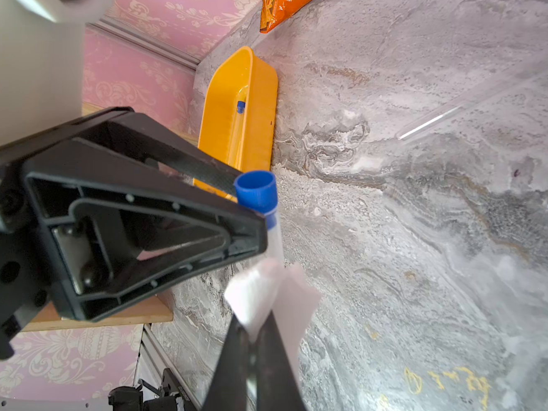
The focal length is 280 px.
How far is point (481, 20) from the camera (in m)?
0.236
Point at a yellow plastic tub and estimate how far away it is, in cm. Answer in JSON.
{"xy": [244, 146], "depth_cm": 39.6}
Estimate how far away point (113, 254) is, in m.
0.111
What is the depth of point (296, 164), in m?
0.393
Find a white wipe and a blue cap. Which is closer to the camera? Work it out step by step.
White wipe: at (266, 288), depth ≈ 8.2 cm
Blue cap: at (254, 184), depth ≈ 10.8 cm
Depths: 8.2 < 10.8
Answer: white wipe
